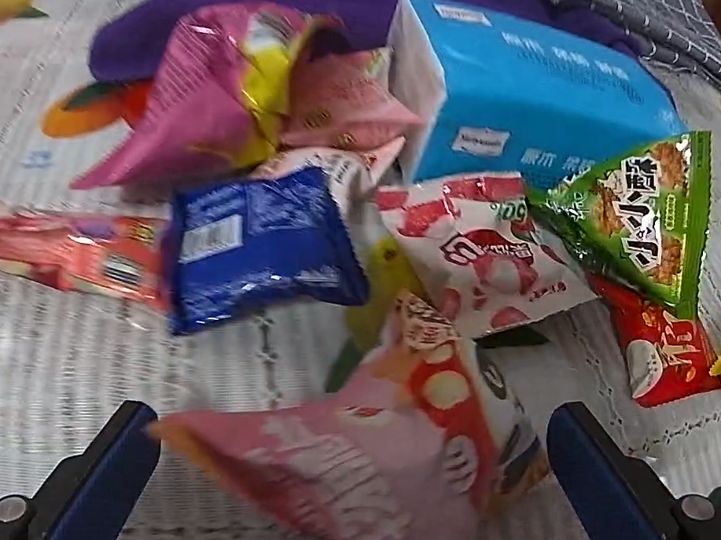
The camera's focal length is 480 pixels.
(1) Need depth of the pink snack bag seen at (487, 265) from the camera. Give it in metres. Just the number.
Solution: 0.167
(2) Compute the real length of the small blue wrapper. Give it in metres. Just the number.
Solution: 0.061
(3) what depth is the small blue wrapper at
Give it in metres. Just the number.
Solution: 0.145
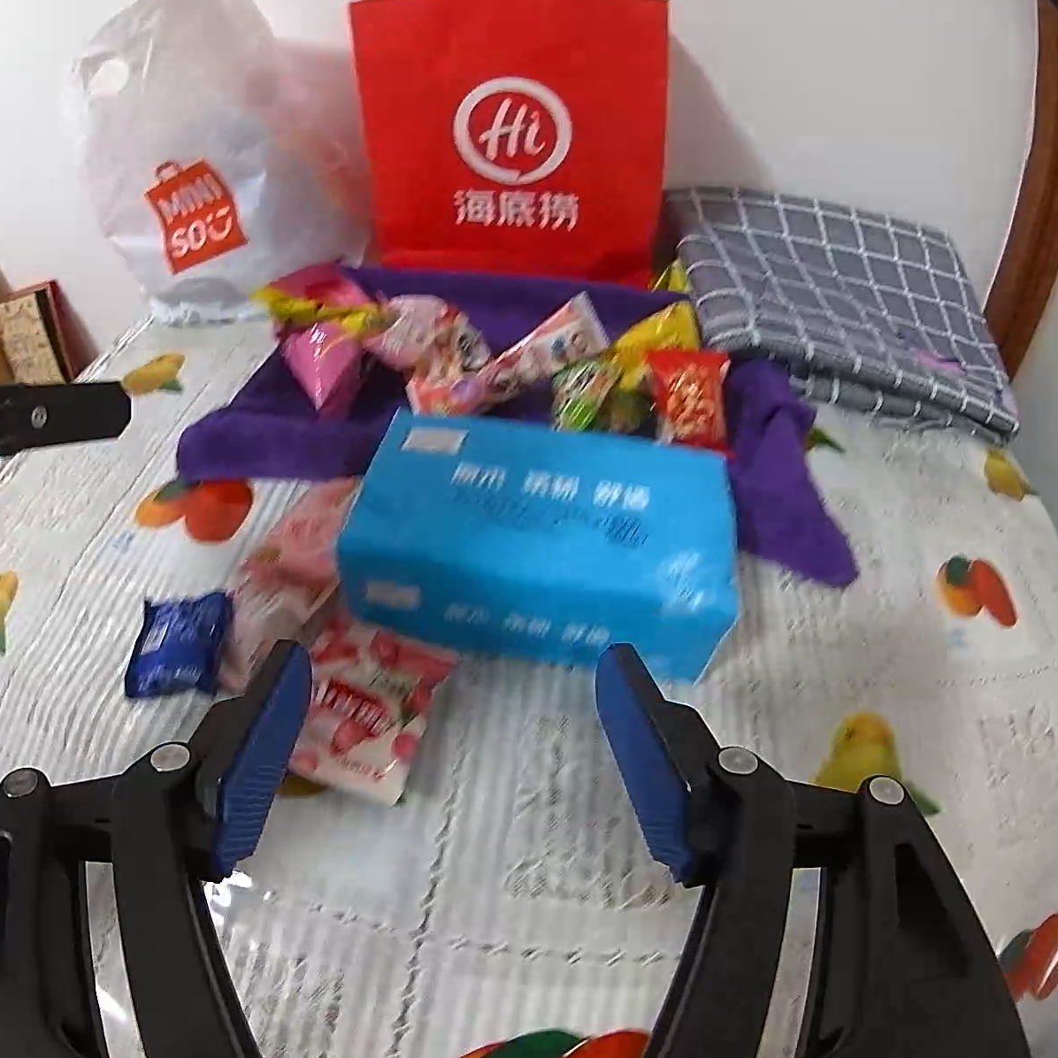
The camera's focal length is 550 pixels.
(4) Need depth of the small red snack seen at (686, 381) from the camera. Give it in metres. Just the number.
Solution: 0.293
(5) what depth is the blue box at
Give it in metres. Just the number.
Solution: 0.199
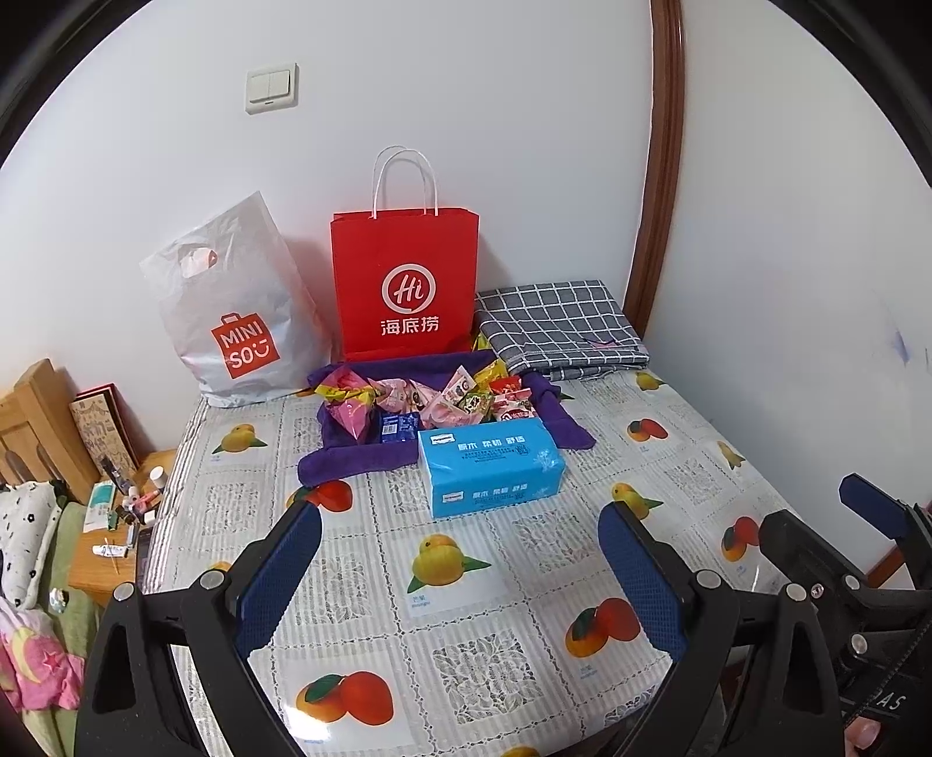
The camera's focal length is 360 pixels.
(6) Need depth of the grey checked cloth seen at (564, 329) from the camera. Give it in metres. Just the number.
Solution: 0.683
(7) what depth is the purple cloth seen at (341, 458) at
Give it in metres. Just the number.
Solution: 0.413
